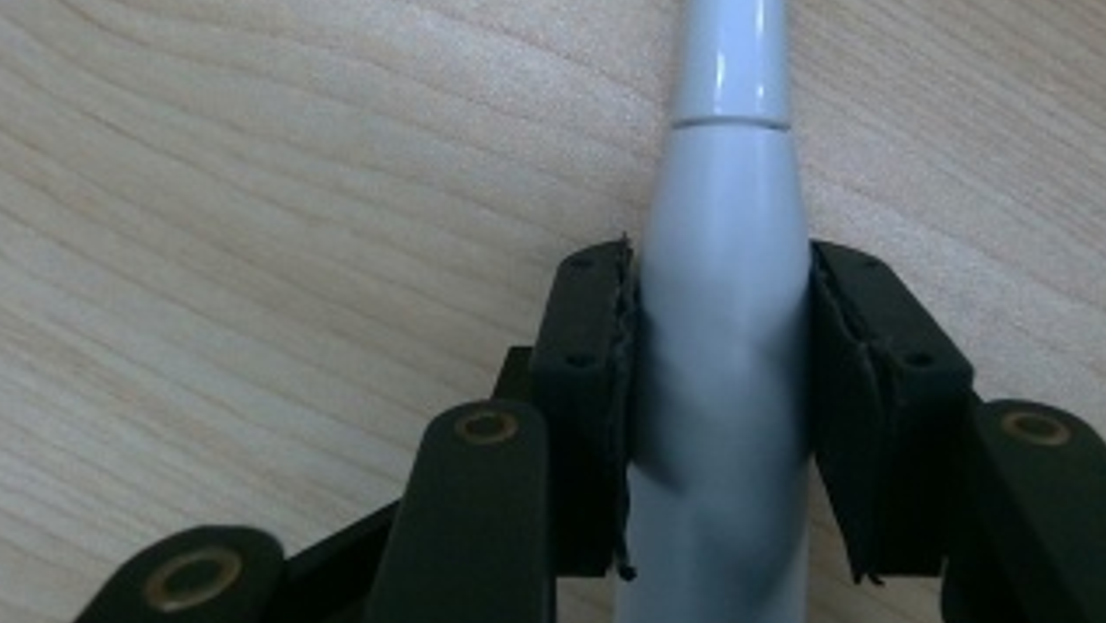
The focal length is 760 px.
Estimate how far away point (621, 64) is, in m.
0.111
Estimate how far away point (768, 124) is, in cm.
8.5
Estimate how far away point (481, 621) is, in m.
0.049
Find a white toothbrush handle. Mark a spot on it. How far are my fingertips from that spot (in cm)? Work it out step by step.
Where the fingertips would meet: at (713, 299), depth ≈ 11.2 cm
White toothbrush handle: at (733, 8), depth ≈ 8.5 cm
Forward = object depth - fingertip depth = 8.5 - 11.2 = -2.7 cm
Right of the fingertips ≈ 0.0 cm
Down from the fingertips ≈ -3.4 cm
Total distance = √(forward² + right² + down²) = √((-2.7)² + 0.0² + (-3.4)²) = 4.3 cm
